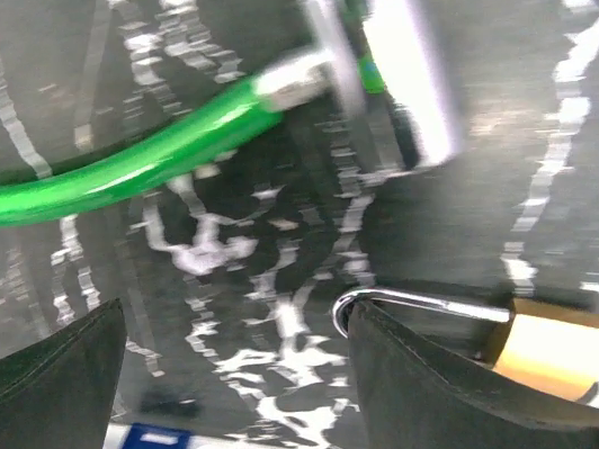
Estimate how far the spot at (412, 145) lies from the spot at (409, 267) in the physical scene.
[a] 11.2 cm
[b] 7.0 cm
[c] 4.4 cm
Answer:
[c]
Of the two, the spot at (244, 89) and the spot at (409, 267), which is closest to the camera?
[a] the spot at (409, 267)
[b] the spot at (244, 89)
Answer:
[b]
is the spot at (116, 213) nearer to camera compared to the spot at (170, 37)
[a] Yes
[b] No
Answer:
[b]
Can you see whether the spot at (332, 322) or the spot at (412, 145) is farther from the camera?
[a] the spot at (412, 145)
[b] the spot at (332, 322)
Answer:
[b]
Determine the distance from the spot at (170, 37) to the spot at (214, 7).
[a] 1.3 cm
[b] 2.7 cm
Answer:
[a]
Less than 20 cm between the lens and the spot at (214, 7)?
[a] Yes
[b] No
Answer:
[a]
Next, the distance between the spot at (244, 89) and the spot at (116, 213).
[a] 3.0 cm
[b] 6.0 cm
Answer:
[b]
